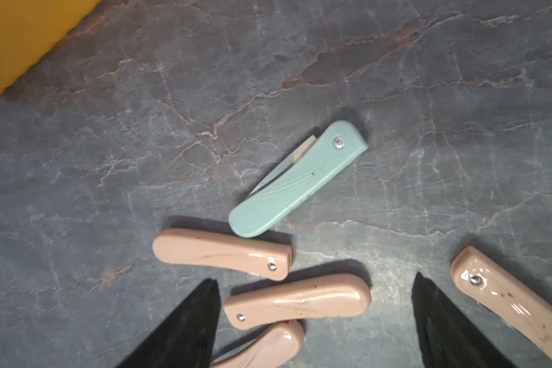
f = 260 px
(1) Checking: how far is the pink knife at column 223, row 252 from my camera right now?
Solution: About 16.8 cm from the camera.
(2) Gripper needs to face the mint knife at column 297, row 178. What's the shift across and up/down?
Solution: Just 0.9 cm left and 0.5 cm up.
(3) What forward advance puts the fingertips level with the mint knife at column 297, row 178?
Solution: It's 6.5 cm.
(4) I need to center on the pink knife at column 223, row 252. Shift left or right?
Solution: Left, I think.
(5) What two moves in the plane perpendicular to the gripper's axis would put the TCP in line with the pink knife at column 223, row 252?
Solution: Go 5.8 cm left and 4.4 cm down.
